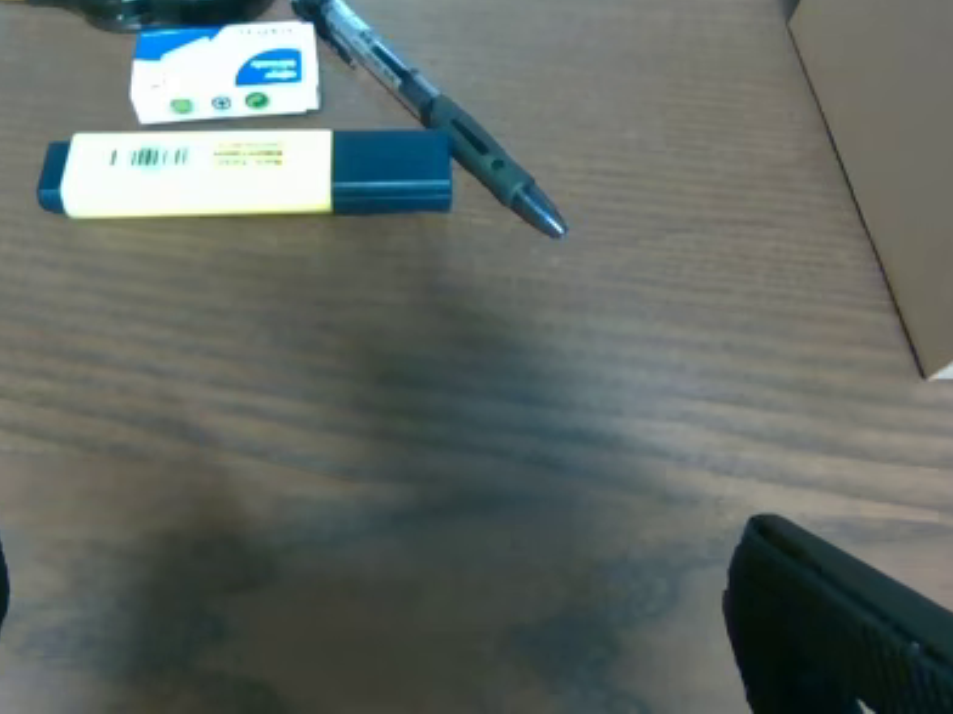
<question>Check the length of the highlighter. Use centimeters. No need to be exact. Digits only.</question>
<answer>11</answer>
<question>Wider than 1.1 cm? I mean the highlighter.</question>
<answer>yes</answer>
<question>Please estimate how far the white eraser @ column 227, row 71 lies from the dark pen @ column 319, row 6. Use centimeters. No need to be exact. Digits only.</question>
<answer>5</answer>
